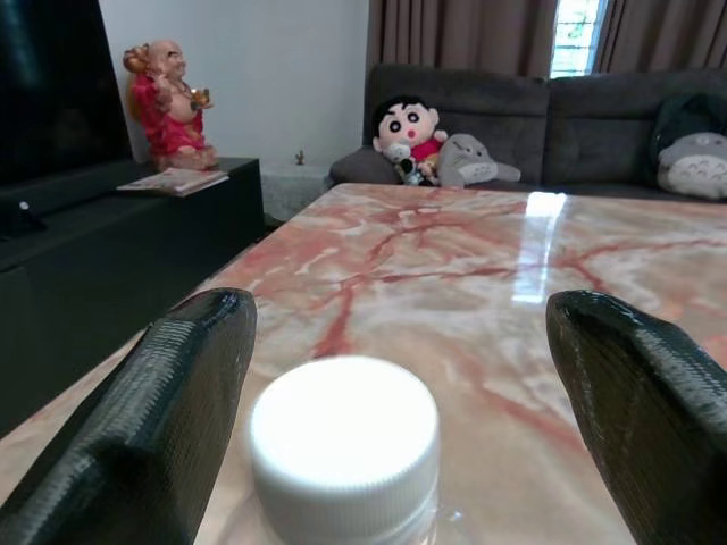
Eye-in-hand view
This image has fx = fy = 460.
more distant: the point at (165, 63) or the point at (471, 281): point at (165, 63)
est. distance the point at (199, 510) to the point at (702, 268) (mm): 530
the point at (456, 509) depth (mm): 204
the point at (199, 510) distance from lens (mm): 73
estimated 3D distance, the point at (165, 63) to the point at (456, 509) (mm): 1555
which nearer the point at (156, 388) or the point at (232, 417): point at (156, 388)
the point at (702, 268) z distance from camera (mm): 457
